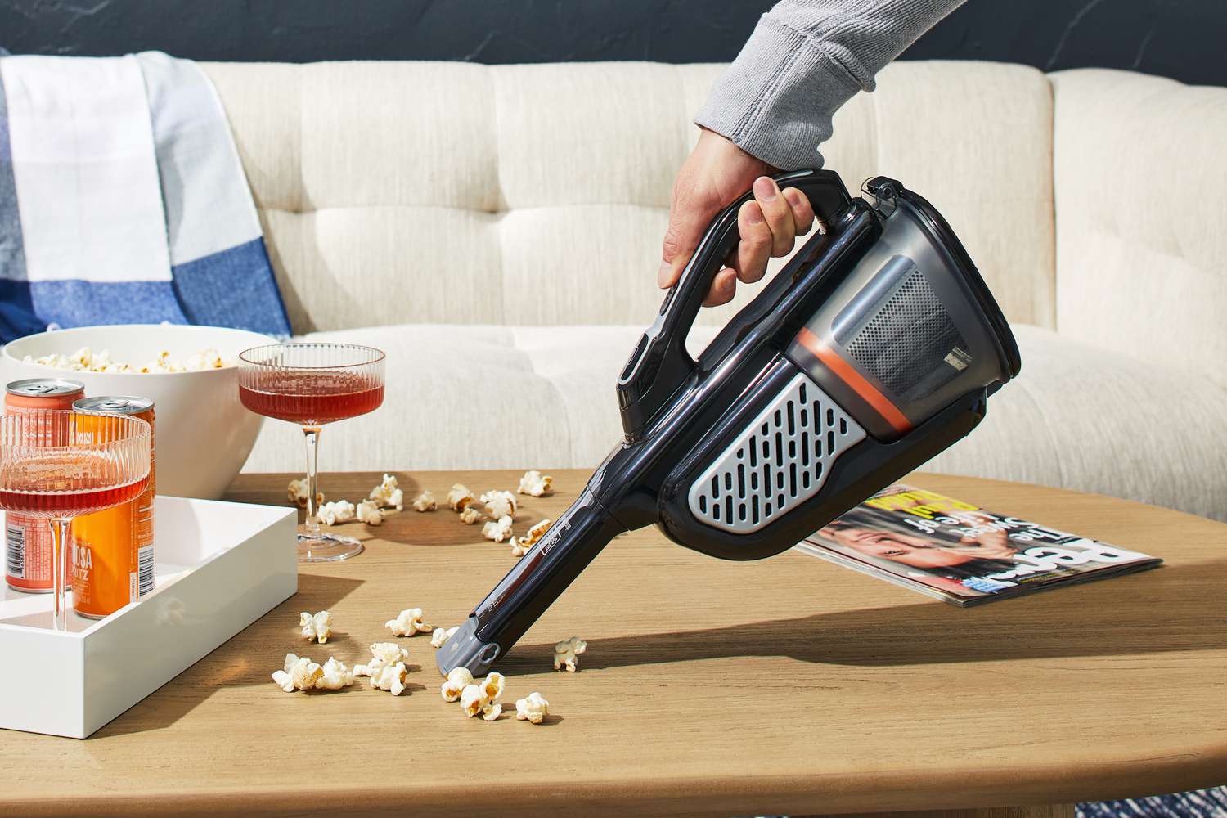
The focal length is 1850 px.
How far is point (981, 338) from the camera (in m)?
1.143
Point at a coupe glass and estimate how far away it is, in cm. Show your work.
Position in the image: (312, 407)
Edges: (307, 343), (326, 559)
Apparent size = sqrt((326 - 307)^2 + (559 - 343)^2) = 217 px
True size: about 16.6 cm
Distance from the camera = focal length * true size / apparent size = 1850 * 16.6 / 217 = 141.5 cm
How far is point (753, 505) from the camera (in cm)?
118.1
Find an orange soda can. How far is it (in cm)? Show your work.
Position in the image: (113, 528)
Edges: (108, 613), (123, 397)
Apparent size = sqrt((123 - 108)^2 + (613 - 397)^2) = 217 px
True size: about 13.9 cm
Distance from the camera = focal length * true size / apparent size = 1850 * 13.9 / 217 = 118.5 cm
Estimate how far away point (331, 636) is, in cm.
122.2
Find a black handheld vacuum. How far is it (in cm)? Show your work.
Position in the image: (775, 397)
Edges: (437, 656), (962, 254)
Apparent size = sqrt((962 - 437)^2 + (656 - 254)^2) = 661 px
True size: about 42.1 cm
Distance from the camera = focal length * true size / apparent size = 1850 * 42.1 / 661 = 117.8 cm
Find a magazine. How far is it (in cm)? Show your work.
Position in the image: (964, 548)
Edges: (797, 546), (1162, 560)
Apparent size = sqrt((1162 - 797)^2 + (560 - 546)^2) = 365 px
True size: about 27.8 cm
Distance from the camera = focal length * true size / apparent size = 1850 * 27.8 / 365 = 140.9 cm
